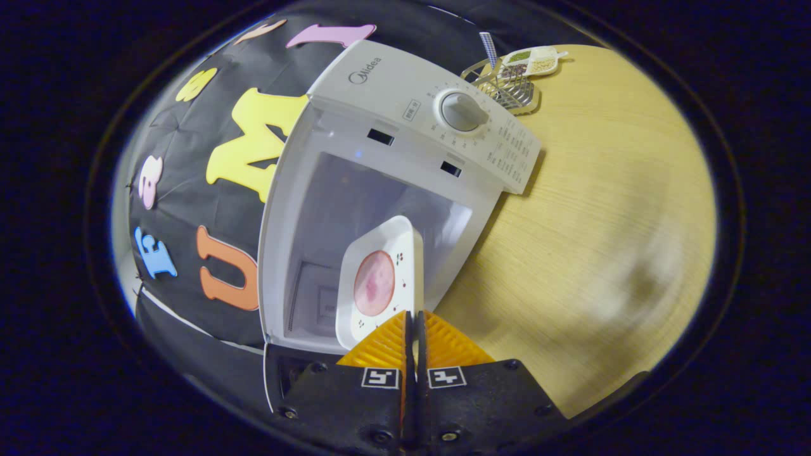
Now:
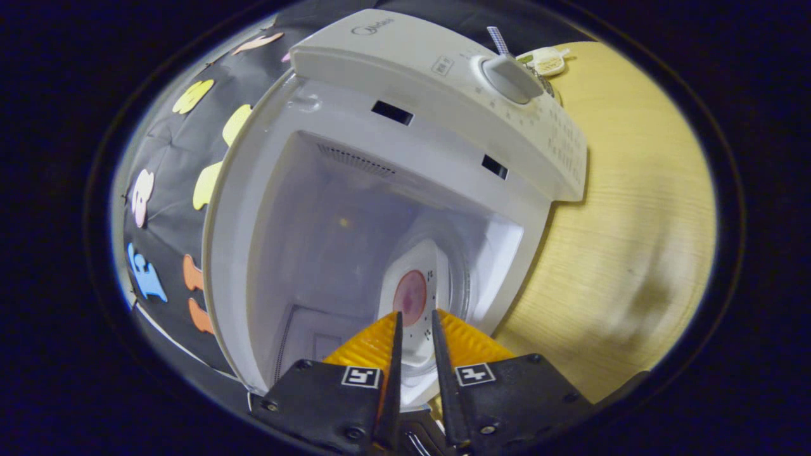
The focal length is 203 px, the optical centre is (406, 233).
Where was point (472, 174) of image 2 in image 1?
[434, 176]
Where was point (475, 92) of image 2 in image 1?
[431, 129]
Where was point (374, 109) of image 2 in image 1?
[368, 135]
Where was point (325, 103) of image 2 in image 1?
[336, 132]
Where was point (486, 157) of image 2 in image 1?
[445, 162]
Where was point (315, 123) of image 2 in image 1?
[332, 146]
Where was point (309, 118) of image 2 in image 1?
[328, 143]
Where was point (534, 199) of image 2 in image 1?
[483, 190]
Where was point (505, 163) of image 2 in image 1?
[460, 165]
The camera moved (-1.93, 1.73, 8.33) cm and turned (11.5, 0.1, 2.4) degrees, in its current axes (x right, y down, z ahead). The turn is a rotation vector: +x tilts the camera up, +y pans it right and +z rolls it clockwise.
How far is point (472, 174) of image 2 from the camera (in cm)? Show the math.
Match in image 1: (434, 176)
Lens distortion: too large to triangulate
Depth ≈ 12.2 cm
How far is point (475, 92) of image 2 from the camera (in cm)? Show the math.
Match in image 1: (431, 129)
Lens distortion: too large to triangulate
Depth ≈ 7.5 cm
